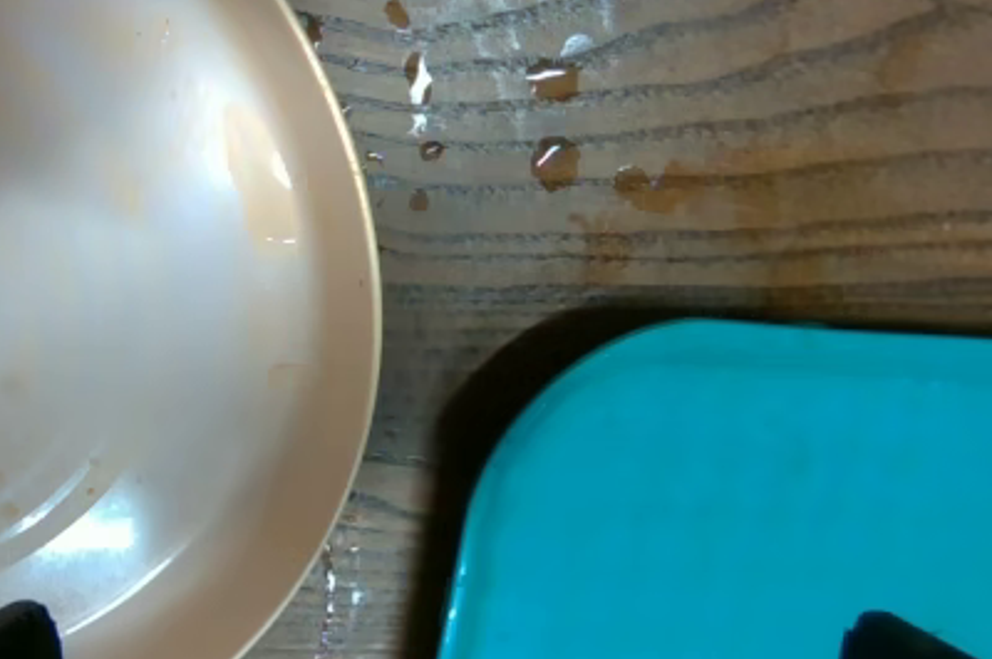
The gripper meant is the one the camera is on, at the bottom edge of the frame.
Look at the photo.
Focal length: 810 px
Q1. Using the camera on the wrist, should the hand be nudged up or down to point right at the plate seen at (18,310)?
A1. Up.

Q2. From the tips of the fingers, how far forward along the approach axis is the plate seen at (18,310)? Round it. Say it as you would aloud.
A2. Seven centimetres.

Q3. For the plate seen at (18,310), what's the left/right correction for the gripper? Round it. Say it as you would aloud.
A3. Eight centimetres left.

